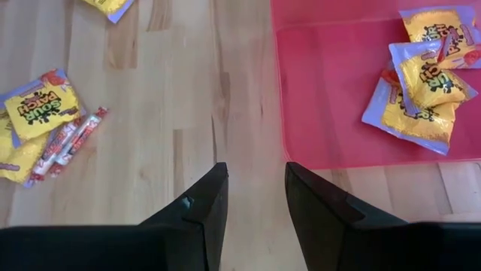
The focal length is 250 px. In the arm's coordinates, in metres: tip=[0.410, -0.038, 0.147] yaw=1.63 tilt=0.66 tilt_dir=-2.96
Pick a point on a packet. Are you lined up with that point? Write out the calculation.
Packet: at (433, 86)
Where the gripper would land if lowered straight down: (262, 193)
Gap right in the image: about 0.165 m
Gap up in the image: about 0.096 m
Image right, in the arm's axes = (cos(yaw), sin(yaw)) = (cos(1.63), sin(1.63)) = (-0.059, 0.998)
Image up, in the arm's axes = (-sin(yaw), cos(yaw)) = (-0.998, -0.059)
Move = gap right * image right + gap up * image up = 0.165 * (-0.059, 0.998) + 0.096 * (-0.998, -0.059) = (-0.106, 0.159) m
Target = tip + move = (0.410, -0.038) + (-0.106, 0.159) = (0.304, 0.121) m
Length of the move = sqrt((-0.106)^2 + 0.159^2) = 0.191 m
Lined up (within 0.02 m)? 0.191 >= 0.02, so no
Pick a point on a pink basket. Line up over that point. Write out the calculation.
Pink basket: at (334, 34)
Where the gripper would land if lowered straight down: (262, 193)
Gap right in the image: about 0.089 m
Gap up in the image: about 0.182 m
Image right, in the arm's axes = (cos(yaw), sin(yaw)) = (cos(1.63), sin(1.63)) = (-0.059, 0.998)
Image up, in the arm's axes = (-sin(yaw), cos(yaw)) = (-0.998, -0.059)
Move = gap right * image right + gap up * image up = 0.089 * (-0.059, 0.998) + 0.182 * (-0.998, -0.059) = (-0.187, 0.078) m
Target = tip + move = (0.410, -0.038) + (-0.187, 0.078) = (0.223, 0.040) m
Length of the move = sqrt((-0.187)^2 + 0.078^2) = 0.203 m
Lined up before the move (within 0.02 m)? 0.203 >= 0.02, so no
